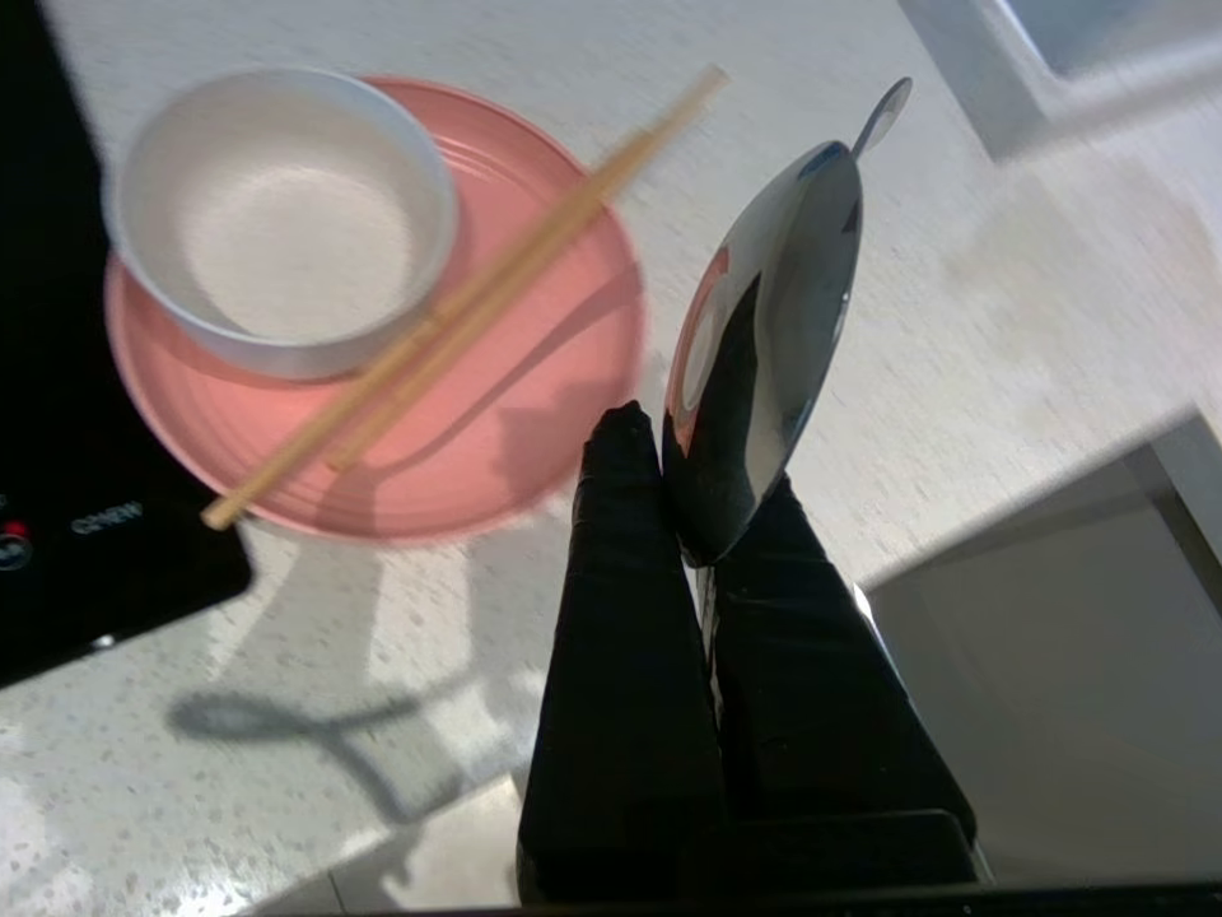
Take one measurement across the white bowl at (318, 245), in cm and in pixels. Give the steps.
True span ≈ 12.1 cm
Endpoints: (181, 96), (401, 334)
Span in the image = sqrt((401 - 181)^2 + (334 - 96)^2) = 324 px
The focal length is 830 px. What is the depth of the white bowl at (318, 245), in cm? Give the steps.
Distance = focal length * true span / span in the image = 830 * 12.1 / 324 = 31.0 cm
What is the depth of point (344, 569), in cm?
32.5
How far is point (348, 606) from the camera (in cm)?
32.1
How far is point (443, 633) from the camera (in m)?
0.33
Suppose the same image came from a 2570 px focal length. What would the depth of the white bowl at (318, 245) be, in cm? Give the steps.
Distance = focal length * true span / span in the image = 2570 * 12.1 / 324 = 96.0 cm
